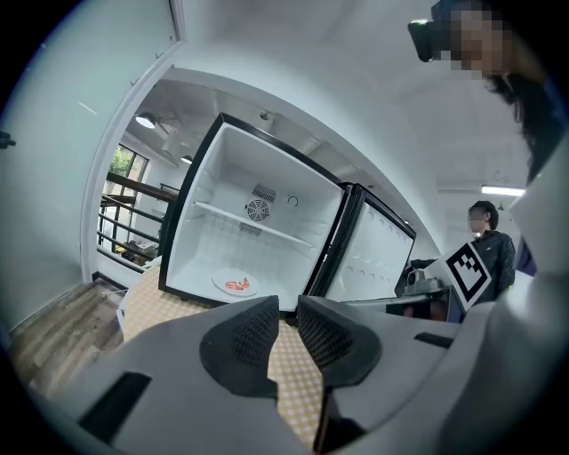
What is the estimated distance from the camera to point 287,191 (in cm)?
54.7

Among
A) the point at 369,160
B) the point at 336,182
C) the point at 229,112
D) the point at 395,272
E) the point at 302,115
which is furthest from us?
the point at 229,112

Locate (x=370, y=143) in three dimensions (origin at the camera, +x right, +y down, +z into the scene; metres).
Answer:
(1.094, -1.106, 1.396)

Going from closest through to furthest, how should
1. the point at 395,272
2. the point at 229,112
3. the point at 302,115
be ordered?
the point at 395,272
the point at 302,115
the point at 229,112

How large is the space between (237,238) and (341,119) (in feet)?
5.591

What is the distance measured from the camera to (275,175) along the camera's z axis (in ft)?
1.494

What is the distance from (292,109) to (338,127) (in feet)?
1.737

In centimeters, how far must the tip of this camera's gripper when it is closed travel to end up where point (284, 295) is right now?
38.8

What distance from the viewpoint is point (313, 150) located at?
3.325 m

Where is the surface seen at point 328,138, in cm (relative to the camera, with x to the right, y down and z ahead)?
(49.1, -104.2, 133.2)

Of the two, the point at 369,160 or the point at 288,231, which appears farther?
the point at 369,160

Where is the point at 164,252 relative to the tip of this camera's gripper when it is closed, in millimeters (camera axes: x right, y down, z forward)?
(-290, 3, 139)

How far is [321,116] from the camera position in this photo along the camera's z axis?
3.753 ft

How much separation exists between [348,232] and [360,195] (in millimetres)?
114

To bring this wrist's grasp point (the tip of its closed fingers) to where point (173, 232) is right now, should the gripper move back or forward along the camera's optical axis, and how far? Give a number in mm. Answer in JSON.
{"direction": "forward", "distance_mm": 142}

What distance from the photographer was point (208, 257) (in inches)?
18.65

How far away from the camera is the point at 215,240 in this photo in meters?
0.480

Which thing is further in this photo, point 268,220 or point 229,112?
point 229,112

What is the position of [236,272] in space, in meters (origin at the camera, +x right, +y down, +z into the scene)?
(-0.178, 0.160, 0.461)

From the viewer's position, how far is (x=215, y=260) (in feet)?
1.589

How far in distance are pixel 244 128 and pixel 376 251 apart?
1.751 ft

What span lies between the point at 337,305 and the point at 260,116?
339.6cm

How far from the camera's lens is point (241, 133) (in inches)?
10.71

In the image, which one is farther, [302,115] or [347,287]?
[302,115]

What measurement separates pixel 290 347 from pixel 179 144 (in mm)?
4688

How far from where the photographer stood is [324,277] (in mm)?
358

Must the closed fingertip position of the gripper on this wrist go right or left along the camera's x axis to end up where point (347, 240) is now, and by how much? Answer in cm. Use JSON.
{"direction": "right", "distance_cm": 16.1}
